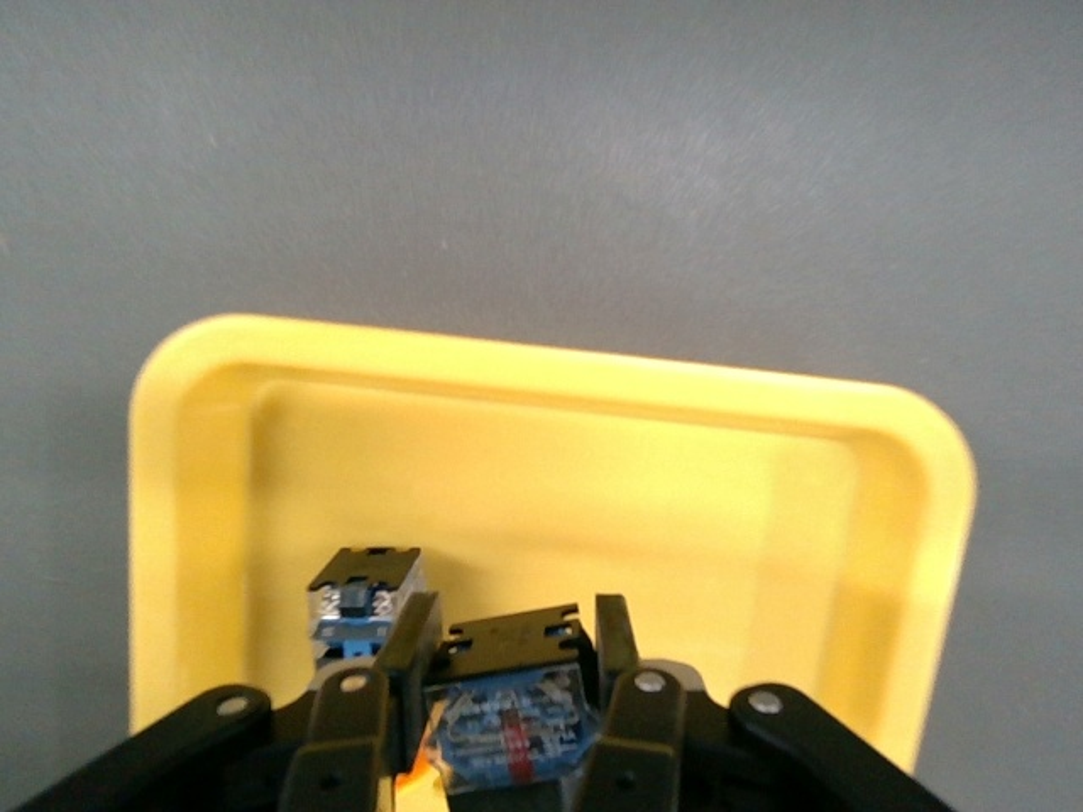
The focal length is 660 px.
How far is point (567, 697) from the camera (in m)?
0.130
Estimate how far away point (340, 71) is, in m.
0.213
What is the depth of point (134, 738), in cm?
10.1
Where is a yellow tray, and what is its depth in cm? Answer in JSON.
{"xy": [775, 520], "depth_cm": 23.6}
